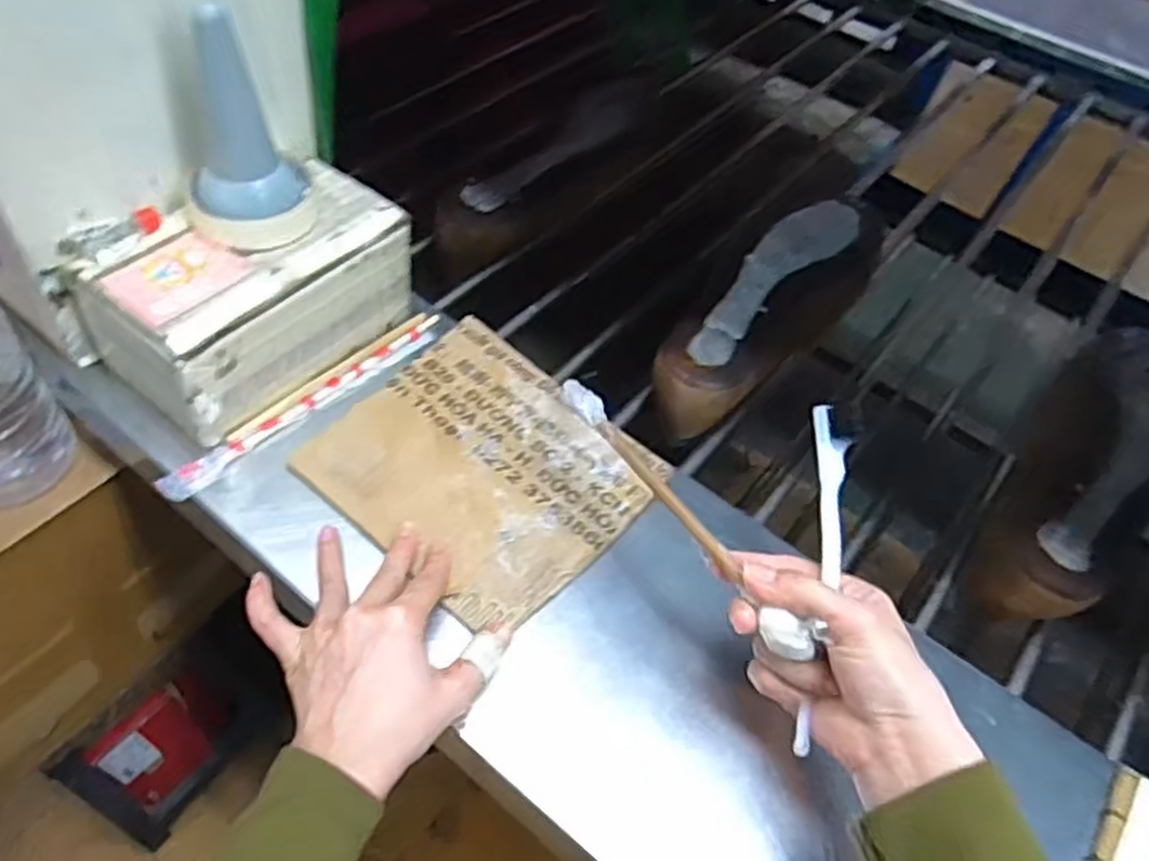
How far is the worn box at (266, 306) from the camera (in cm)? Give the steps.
Opposite edges: (116, 376), (385, 198)
Actual size ≈ 22.2 cm
Apparent size = √((385 − 116)² + (376 − 198)²) = 323 px
Focal length ≈ 780 px
Distance from the camera = focal length × actual size / apparent size = 780 × 22.2 / 323 = 53.6 cm
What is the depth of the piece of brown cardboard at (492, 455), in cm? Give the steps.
Opposite edges: (385, 384), (566, 587)
Actual size ≈ 18.0 cm
Apparent size = √((566 − 385)² + (587 − 384)²) = 272 px
Distance from the camera = focal length × actual size / apparent size = 780 × 18.0 / 272 = 51.6 cm
